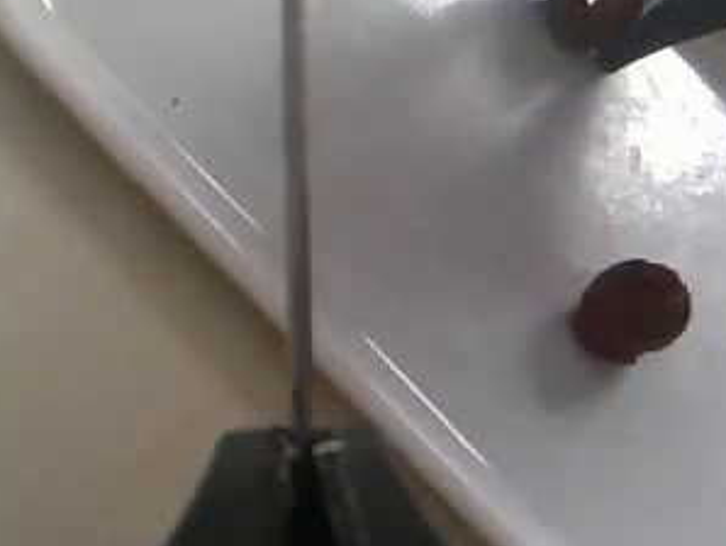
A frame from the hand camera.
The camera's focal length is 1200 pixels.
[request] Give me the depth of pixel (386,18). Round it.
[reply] Roughly 0.33 meters.
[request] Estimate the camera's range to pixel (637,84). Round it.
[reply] I'd estimate 0.37 meters.
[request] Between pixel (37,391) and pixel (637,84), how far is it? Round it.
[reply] About 0.21 meters, straight-line.
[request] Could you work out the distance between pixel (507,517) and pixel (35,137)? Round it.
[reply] approx 0.14 meters
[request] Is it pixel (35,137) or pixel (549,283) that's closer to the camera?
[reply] I'd say pixel (35,137).
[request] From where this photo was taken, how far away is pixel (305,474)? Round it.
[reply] The camera is 0.11 meters from pixel (305,474).
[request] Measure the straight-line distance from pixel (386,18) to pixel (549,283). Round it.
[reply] I'd say 0.08 meters.
